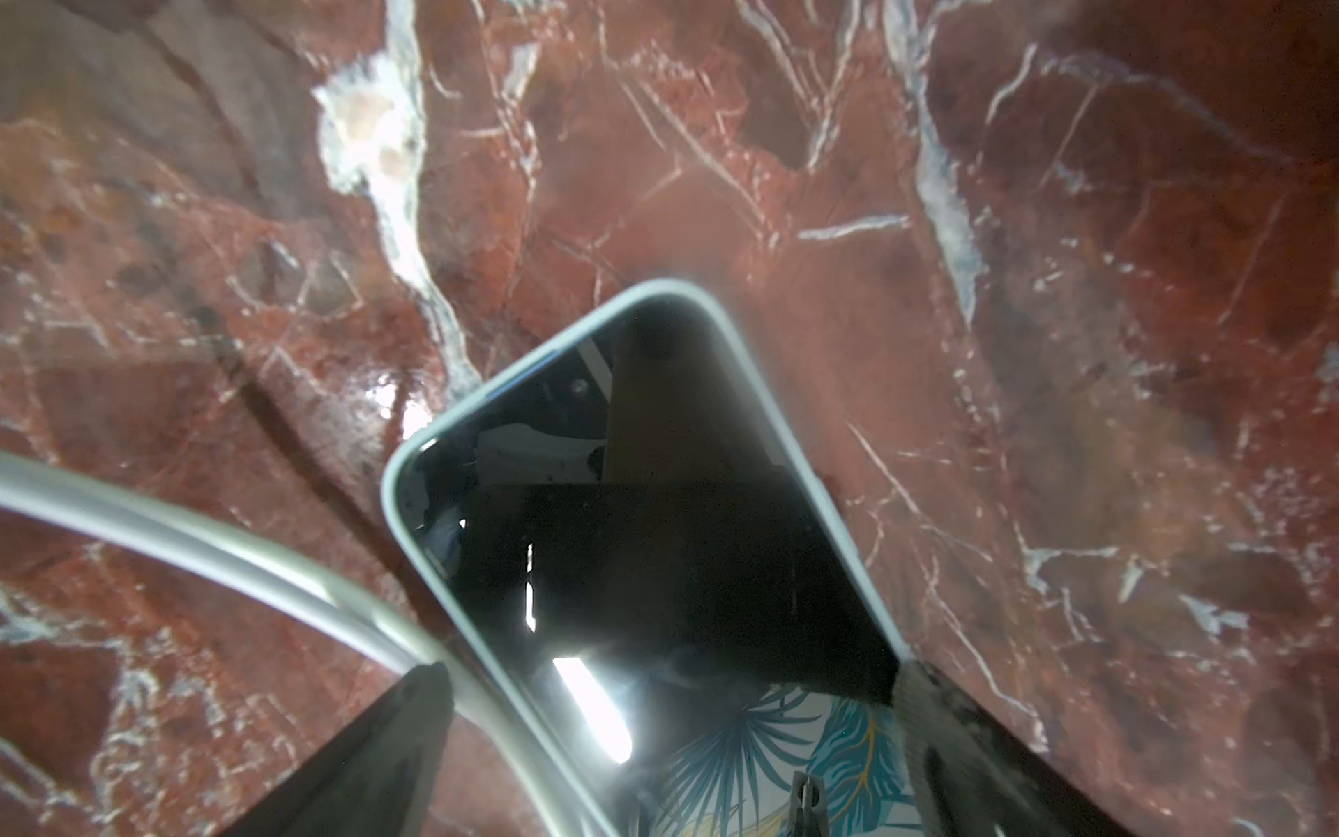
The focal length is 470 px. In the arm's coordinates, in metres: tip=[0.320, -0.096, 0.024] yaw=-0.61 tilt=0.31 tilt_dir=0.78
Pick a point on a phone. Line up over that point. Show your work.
Phone: at (621, 533)
Spot straight below the gripper: (666, 648)
Offset right in the image ~ -0.009 m
Offset up in the image ~ 0.025 m
Image right, in the arm's axes = (cos(yaw), sin(yaw)) = (cos(-0.61), sin(-0.61)) = (0.820, -0.573)
Image up, in the arm's axes = (-sin(yaw), cos(yaw)) = (0.573, 0.820)
Move = offset right * image right + offset up * image up = -0.009 * (0.820, -0.573) + 0.025 * (0.573, 0.820) = (0.007, 0.026) m
New position = tip + move = (0.320, -0.096) + (0.007, 0.026) = (0.327, -0.070) m
Length of the move = sqrt(0.007**2 + 0.026**2) = 0.027 m
Lined up already (within 0.02 m)? 0.027 >= 0.02, so no
